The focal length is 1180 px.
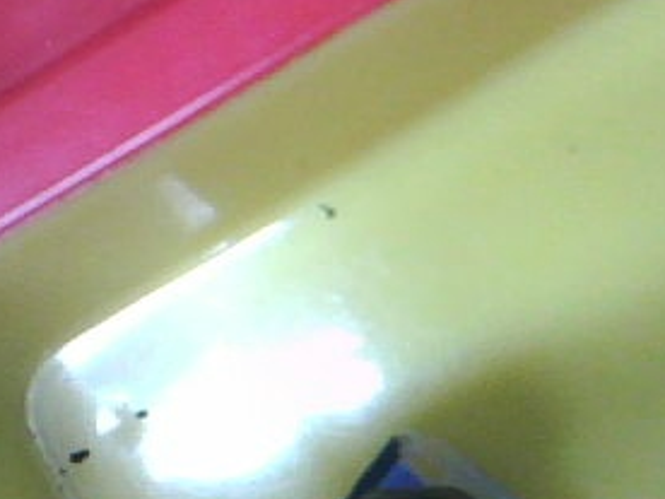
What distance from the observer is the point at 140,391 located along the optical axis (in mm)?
177

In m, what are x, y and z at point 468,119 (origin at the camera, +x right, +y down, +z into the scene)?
(0.020, -0.019, 0.173)

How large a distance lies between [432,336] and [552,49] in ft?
0.146

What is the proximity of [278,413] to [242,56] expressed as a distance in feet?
0.182

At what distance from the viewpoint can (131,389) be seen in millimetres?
177

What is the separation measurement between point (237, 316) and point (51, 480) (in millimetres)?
37

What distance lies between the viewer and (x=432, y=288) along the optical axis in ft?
0.570

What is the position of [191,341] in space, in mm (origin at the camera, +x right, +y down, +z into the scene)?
(-21, 14, 176)

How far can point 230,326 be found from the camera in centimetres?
17.6

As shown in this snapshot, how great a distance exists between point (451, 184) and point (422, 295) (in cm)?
1.7

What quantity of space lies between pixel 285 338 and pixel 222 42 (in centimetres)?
4.8

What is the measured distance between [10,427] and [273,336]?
0.133ft

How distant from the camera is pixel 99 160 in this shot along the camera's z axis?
0.147m

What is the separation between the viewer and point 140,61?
0.149m

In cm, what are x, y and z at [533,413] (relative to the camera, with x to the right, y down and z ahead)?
(2.9, 2.4, 17.2)

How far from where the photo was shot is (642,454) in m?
0.170

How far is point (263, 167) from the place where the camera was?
164 mm

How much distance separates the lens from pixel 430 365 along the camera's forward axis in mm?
173
